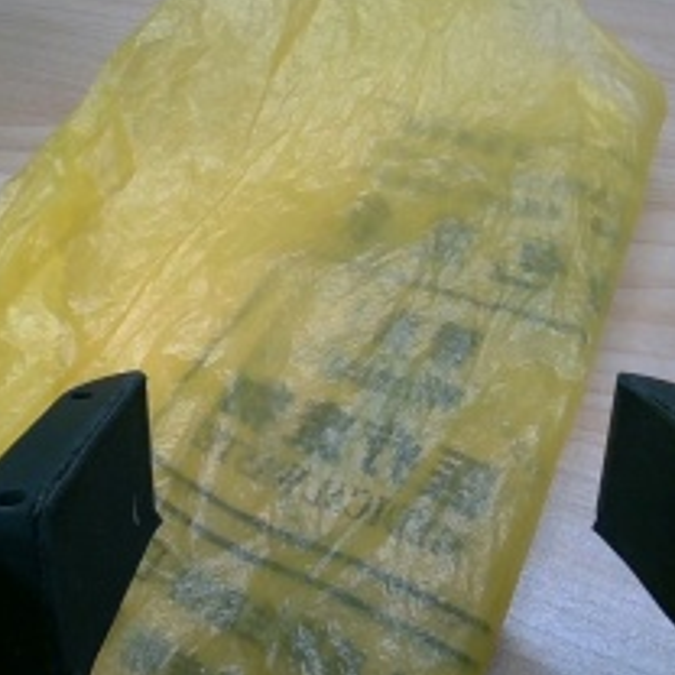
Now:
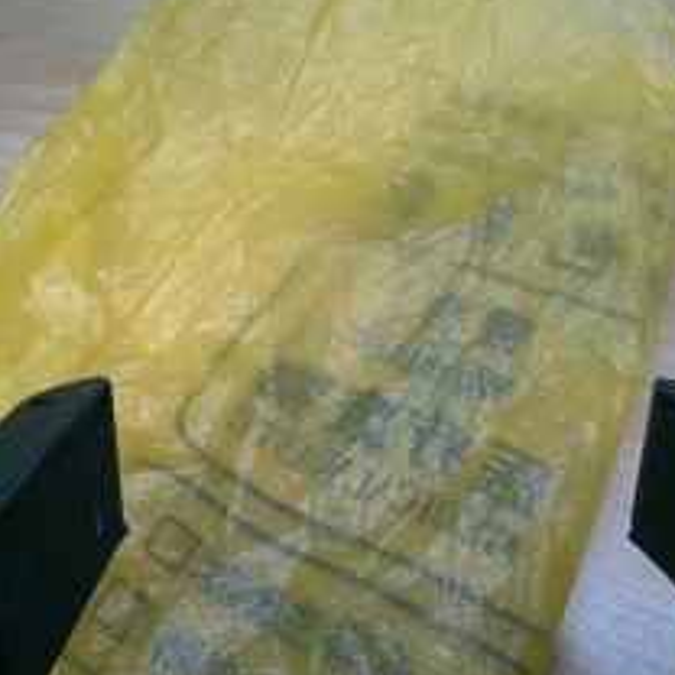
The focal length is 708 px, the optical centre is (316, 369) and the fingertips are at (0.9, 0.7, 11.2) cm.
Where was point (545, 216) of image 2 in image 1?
[491, 235]
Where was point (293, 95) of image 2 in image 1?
[256, 129]
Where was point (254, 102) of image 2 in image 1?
[219, 137]
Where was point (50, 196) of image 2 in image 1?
[24, 232]
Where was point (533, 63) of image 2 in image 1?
[482, 90]
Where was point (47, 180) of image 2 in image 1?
[22, 216]
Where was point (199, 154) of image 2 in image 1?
[167, 187]
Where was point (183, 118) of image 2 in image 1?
[152, 154]
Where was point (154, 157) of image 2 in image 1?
[124, 192]
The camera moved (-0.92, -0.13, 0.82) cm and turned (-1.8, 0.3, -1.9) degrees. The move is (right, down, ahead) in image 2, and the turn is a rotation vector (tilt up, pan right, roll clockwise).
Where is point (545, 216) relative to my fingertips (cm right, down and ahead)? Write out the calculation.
Same point in image 1: (491, 235)
Lens distortion: small
Without the rotation = (491, 235) rotated by (1.8, -0.3, 1.9) degrees = (493, 218)
Shift in x = 493 - 545 = -52 px
Pixels from centre = 493 - 316 = 177 px
Depth = (focal length * move right - pixels from centre * move ahead) / shift = (708 * (-0.92) - 177 * 0.82) / (-52) = (-651.36 - 145.14) / (-52) = -796.5 / (-52) = 15.3 cm
Right of the camera = (x - centre x) * depth / focal length = (545 - 316) * 15.3 / 708 = 4.9 cm
Down from the camera = (y - centre y) * depth / focal length = (216 - 369) * 15.3 / 708 = -3.3 cm
Offset = (right, down, depth) - fingertips = (4.9, -3.3, 15.3) - (0.9, 0.7, 11.2) = (4.0, -4.0, 4.1) cm
Would closing now pinch that exact spot? no
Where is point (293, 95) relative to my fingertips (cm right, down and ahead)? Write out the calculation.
Same point in image 1: (256, 129)
Lens distortion: small
Without the rotation = (256, 129) rotated by (1.8, -0.3, 1.9) degrees = (260, 102)
Shift in x = 260 - 293 = -33 px
Pixels from centre = 260 - 316 = -56 px
Depth = (focal length * move right - pixels from centre * move ahead) / shift = (708 * (-0.92) - (-56) * 0.82) / (-33) = (-651.36 - (-45.92)) / (-33) = -605.44 / (-33) = 18.3 cm
Right of the camera = (x - centre x) * depth / focal length = (293 - 316) * 18.3 / 708 = -0.6 cm
Down from the camera = (y - centre y) * depth / focal length = (95 - 369) * 18.3 / 708 = -7.1 cm
Offset = (right, down, depth) - fingertips = (-0.6, -7.1, 18.3) - (0.9, 0.7, 11.2) = (-1.5, -7.8, 7.1) cm
Would closing now pinch that exact spot? no
